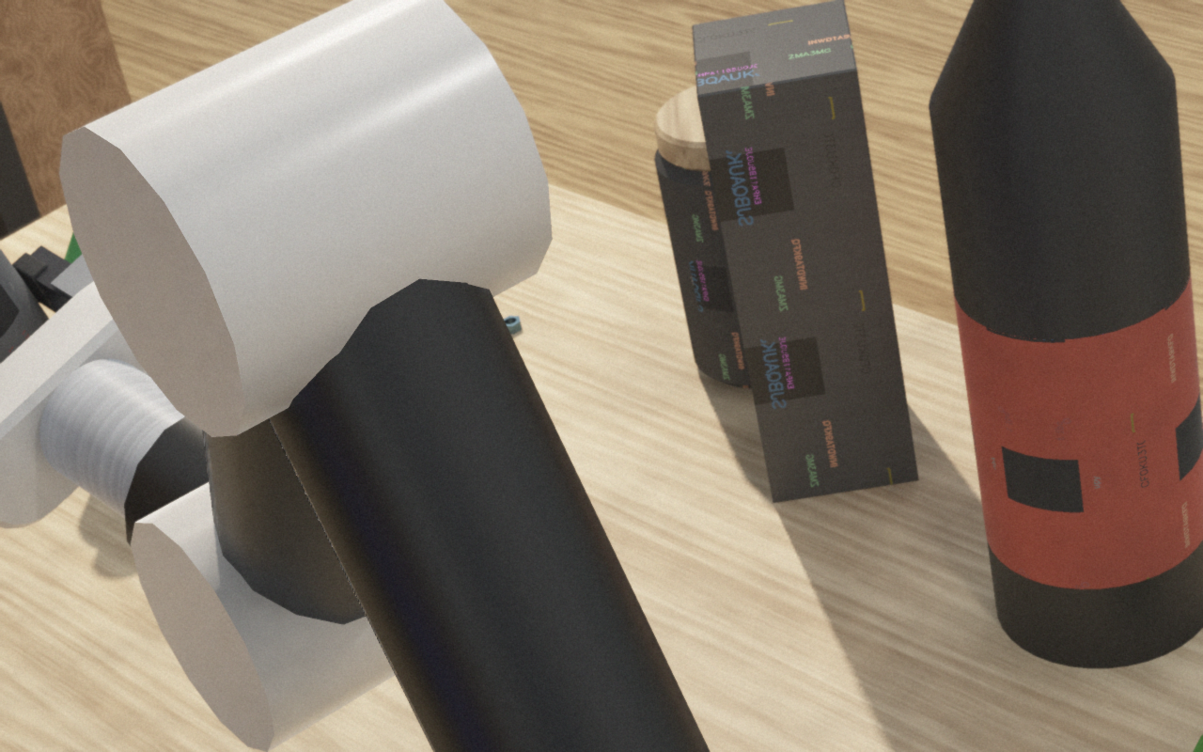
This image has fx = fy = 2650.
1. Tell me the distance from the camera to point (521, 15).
~3371 millimeters.
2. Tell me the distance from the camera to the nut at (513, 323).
~1333 millimeters.
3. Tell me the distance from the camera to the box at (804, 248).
~1101 millimeters.
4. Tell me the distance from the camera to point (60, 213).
~1543 millimeters.
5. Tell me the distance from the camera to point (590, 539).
~715 millimeters.
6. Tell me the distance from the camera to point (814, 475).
~1163 millimeters.
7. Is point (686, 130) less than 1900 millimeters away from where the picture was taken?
Yes.
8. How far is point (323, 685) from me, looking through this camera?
~893 millimeters.
